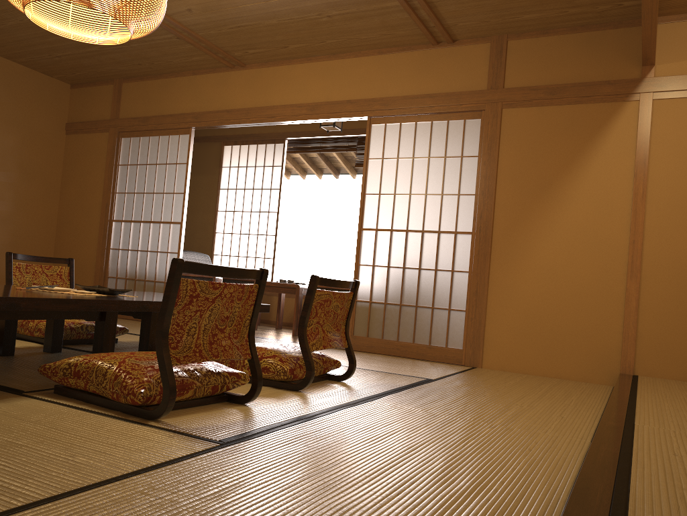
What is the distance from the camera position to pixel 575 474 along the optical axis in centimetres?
178

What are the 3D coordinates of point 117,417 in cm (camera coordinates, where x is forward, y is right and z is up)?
(198, -75, -49)

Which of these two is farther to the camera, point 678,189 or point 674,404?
point 678,189

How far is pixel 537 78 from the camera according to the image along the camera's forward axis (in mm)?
4347

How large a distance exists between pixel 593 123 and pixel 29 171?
18.0ft

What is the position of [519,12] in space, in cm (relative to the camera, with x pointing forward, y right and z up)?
(411, 122, 178)

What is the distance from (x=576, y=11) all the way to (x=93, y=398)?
3.82 m

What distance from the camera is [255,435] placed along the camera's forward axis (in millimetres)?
1912

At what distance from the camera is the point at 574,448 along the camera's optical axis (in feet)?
6.92

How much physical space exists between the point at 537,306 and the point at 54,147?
5.33m

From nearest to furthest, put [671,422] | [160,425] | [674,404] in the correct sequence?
[160,425]
[671,422]
[674,404]

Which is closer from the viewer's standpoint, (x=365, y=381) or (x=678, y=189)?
(x=365, y=381)

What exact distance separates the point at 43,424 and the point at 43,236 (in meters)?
5.28

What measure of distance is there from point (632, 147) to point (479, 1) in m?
1.43

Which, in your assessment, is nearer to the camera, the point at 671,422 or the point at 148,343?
the point at 671,422

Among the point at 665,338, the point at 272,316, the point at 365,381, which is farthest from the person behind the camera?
the point at 272,316

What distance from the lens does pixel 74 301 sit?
243 cm

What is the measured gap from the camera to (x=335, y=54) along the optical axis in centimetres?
512

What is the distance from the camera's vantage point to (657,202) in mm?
3943

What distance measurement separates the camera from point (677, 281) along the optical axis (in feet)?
12.7

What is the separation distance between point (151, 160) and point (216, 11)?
219 inches

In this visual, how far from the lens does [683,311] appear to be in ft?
12.6

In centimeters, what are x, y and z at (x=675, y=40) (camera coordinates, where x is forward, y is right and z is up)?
(396, 221, 152)
